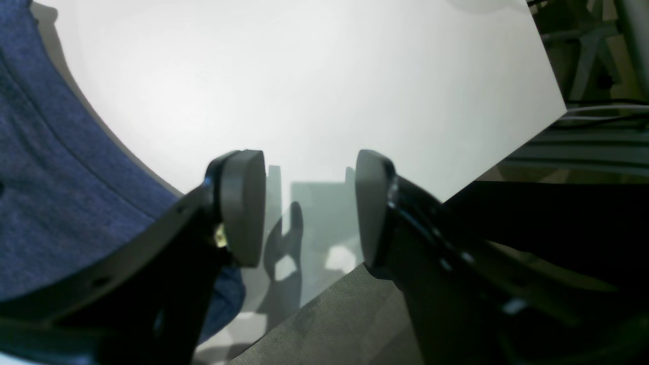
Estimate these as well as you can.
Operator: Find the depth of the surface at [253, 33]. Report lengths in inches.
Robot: 6.0 in
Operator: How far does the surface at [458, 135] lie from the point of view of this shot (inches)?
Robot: 7.4 in
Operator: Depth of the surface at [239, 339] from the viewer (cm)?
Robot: 16.0 cm
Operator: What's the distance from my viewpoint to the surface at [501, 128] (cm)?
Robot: 19.8 cm
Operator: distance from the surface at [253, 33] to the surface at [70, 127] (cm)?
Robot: 10.1 cm
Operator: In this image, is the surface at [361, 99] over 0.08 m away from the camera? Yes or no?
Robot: Yes
